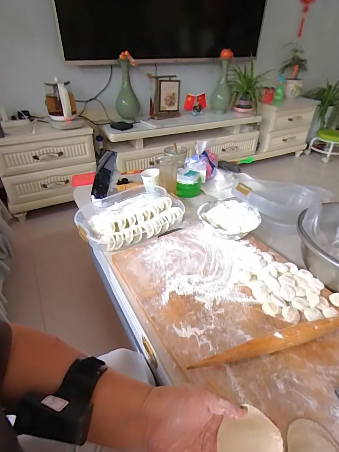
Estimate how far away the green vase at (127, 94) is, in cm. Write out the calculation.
Endpoints: (127, 60), (127, 121)
Real size ≈ 38.3 cm
Apparent size = 121 - 60 = 61 px
Focal length ≈ 260 px
Depth = focal length * real size / apparent size = 260 * 38.3 / 61 = 163.2 cm
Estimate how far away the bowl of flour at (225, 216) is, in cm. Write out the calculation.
Endpoints: (198, 218), (261, 218)
Real size ≈ 17.2 cm
Apparent size = 261 - 198 = 63 px
Depth = focal length * real size / apparent size = 260 * 17.2 / 63 = 71.0 cm
